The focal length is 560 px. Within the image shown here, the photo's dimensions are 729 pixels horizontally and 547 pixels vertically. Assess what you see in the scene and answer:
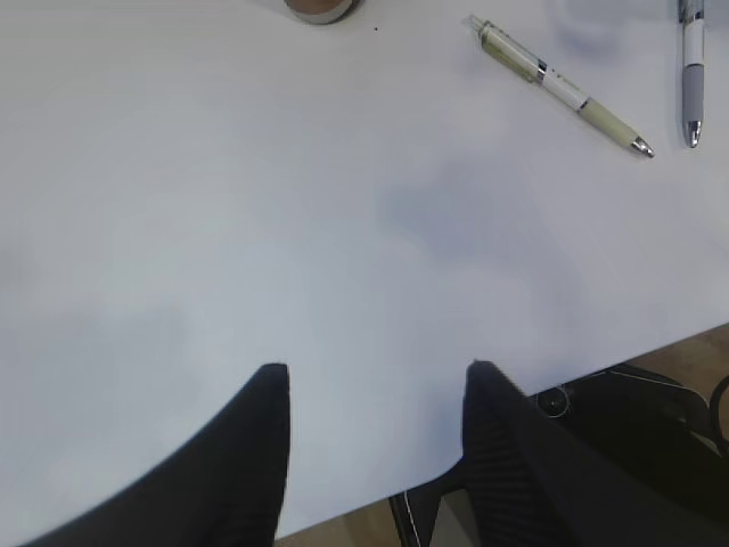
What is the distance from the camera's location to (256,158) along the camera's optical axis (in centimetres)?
35.7

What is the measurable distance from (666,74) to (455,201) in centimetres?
16.3

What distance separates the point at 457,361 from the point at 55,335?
240 millimetres

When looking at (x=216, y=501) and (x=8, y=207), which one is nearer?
(x=216, y=501)

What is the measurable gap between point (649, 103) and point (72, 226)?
37.3 centimetres

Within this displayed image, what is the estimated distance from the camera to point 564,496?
0.071 metres

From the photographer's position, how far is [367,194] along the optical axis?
353mm

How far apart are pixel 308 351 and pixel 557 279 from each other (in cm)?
15.8

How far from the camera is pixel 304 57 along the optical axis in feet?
1.211

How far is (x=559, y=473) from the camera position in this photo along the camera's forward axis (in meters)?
0.077

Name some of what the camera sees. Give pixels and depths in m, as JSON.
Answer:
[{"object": "desk", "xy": [228, 228], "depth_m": 0.349}]

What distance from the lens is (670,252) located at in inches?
13.66

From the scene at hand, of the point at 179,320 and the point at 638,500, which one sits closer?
the point at 638,500

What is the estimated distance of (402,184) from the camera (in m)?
0.354

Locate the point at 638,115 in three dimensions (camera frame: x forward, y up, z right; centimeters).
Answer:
(36.2, 9.0, 17.5)

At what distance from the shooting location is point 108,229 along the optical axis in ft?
1.142

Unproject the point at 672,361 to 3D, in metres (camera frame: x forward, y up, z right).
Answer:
(0.962, -0.180, 0.522)

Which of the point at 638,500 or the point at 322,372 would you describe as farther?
the point at 322,372
